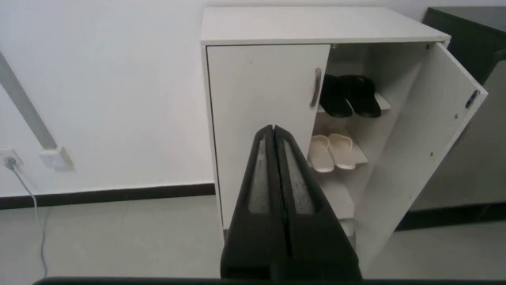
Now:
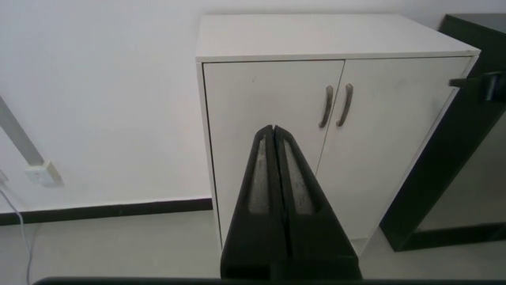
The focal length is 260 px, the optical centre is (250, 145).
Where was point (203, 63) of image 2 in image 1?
[207, 46]
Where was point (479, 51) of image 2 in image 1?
[449, 36]
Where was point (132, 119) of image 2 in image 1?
[139, 105]
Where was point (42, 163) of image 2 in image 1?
[55, 147]
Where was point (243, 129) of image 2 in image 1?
[242, 107]
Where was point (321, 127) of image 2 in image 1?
[311, 106]
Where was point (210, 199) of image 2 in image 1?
[213, 185]
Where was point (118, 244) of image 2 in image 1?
[125, 225]
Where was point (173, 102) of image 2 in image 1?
[178, 89]
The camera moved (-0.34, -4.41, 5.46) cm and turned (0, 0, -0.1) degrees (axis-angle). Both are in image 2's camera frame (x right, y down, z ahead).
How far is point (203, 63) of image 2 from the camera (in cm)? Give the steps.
Match in image 1: (207, 46)
Lens distortion: small
Corrected for the turn = (207, 46) rotated by (0, 0, 0.1) degrees = (207, 46)
Disparity in y = 46 − 63 = -17 px
Pixels from centre = 46 − 145 = -99 px
Depth = (focal length × move down − pixels from centre × move ahead) / disparity = (260 × (-4.41) − (-99) × 5.46) / (-17) = (-1146.6 − (-540.54)) / (-17) = -606.06 / (-17) = 35.7 cm
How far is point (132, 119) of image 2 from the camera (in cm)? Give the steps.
Match in image 1: (139, 105)
Lens distortion: small
Corrected for the turn = (139, 105) rotated by (0, 0, 0.1) degrees = (139, 105)
Disparity in y = 105 − 119 = -14 px
Pixels from centre = 105 − 145 = -40 px
Depth = (focal length × move down − pixels from centre × move ahead) / disparity = (260 × (-4.41) − (-40) × 5.46) / (-14) = (-1146.6 − (-218.4)) / (-14) = -928.2 / (-14) = 66.3 cm
